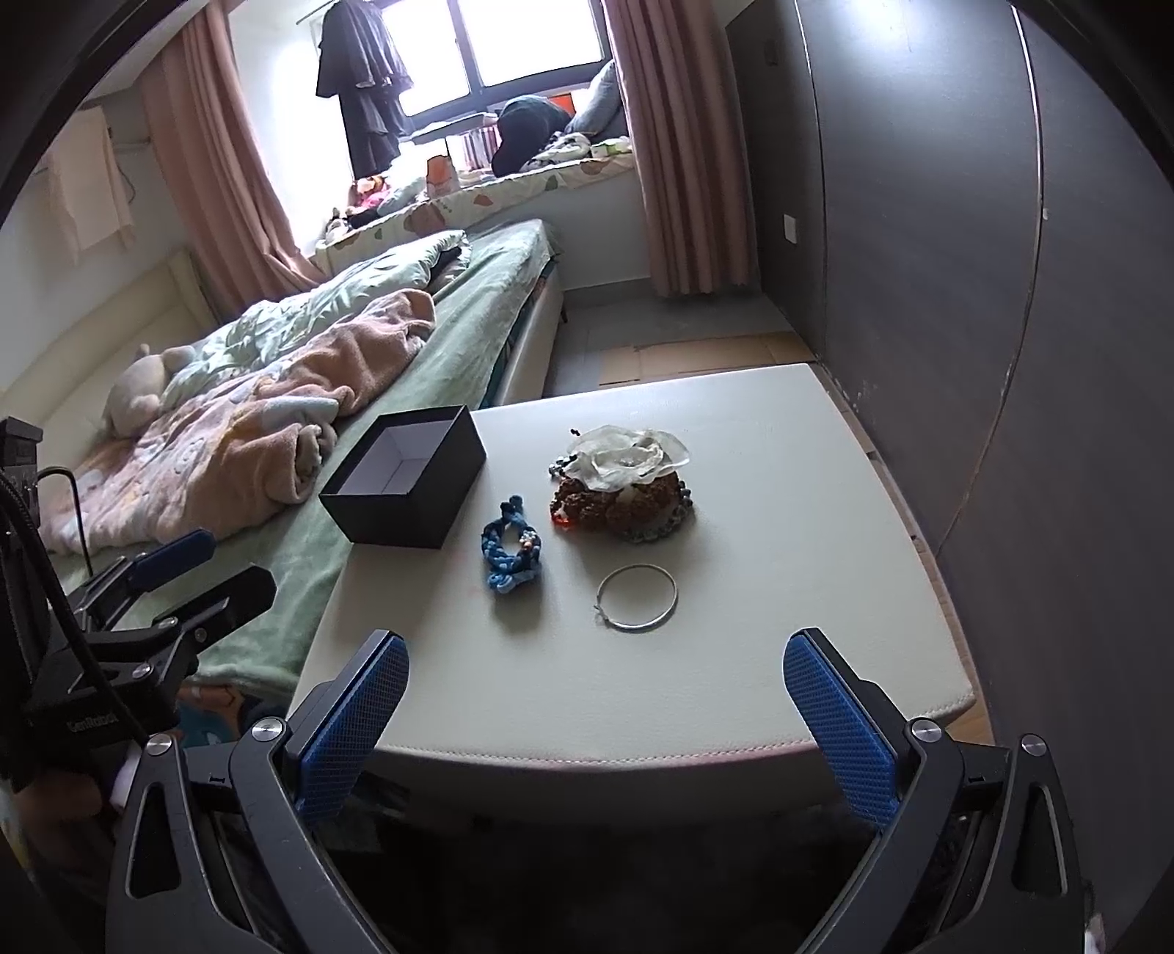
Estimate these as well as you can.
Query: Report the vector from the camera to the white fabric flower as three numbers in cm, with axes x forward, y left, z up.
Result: (32.7, -2.8, 3.9)
